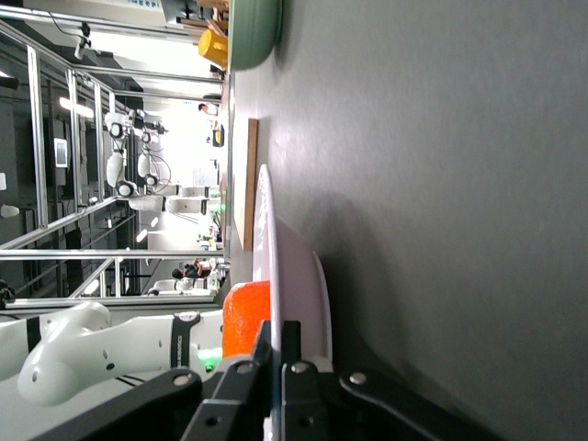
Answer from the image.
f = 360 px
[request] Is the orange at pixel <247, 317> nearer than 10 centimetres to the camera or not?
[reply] No
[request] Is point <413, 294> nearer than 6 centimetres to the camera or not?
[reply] No
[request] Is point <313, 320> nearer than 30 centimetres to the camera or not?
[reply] Yes
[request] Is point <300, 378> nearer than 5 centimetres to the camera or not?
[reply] No
